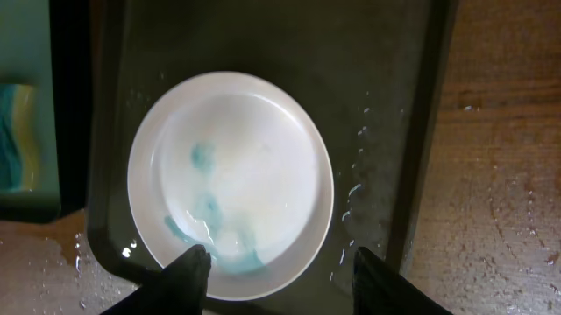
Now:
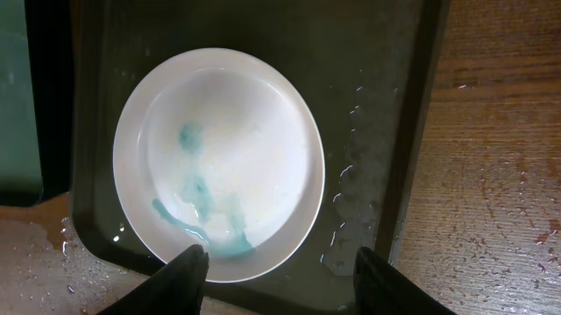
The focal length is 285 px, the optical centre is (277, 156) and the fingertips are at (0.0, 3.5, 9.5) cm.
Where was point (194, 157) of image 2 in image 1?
[205, 175]
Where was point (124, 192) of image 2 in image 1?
[137, 209]
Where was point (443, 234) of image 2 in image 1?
[453, 253]
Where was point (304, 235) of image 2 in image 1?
[314, 253]
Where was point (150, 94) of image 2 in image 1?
[164, 115]
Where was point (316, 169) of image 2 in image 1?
[325, 189]
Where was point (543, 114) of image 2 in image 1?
[548, 135]
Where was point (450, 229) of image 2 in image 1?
[459, 248]
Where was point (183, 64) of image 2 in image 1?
[196, 86]
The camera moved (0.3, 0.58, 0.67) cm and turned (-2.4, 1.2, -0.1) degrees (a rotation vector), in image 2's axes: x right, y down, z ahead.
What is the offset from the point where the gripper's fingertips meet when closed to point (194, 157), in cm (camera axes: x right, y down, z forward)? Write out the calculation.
Match in image 1: (205, 175)
Lens distortion: small
With the camera's turn undone = (205, 175) rotated by (2.4, -1.2, 0.1) degrees = (199, 163)
Parallax in y = 163 - 157 = 6 px, too small to triangulate
Estimated depth ≈ 25.2 cm
Right of the camera = (x - centre x) * depth / focal length = (194 - 277) * 25.2 / 285 = -7.3 cm
Down from the camera = (y - centre y) * depth / focal length = (157 - 156) * 25.2 / 285 = 0.1 cm
From the fingertips = (right, down, depth) - fingertips = (-7.3, 0.1, 25.2) - (0.0, 3.5, 9.5) = (-7.3, -3.4, 15.7) cm
Would the fingertips close on that exact spot? no
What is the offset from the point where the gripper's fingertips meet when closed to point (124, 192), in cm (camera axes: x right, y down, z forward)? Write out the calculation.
Match in image 1: (137, 209)
Lens distortion: small
With the camera's turn undone = (137, 209) rotated by (2.4, -1.2, 0.1) degrees = (130, 197)
Parallax in x = 130 - 124 = 6 px, too small to triangulate
Estimated depth ≈ 26.0 cm
Right of the camera = (x - centre x) * depth / focal length = (124 - 277) * 26.0 / 285 = -14.0 cm
Down from the camera = (y - centre y) * depth / focal length = (192 - 156) * 26.0 / 285 = 3.3 cm
From the fingertips = (right, down, depth) - fingertips = (-14.0, 3.3, 26.0) - (0.0, 3.5, 9.5) = (-14.0, -0.2, 16.5) cm
Would the fingertips close on that exact spot? no
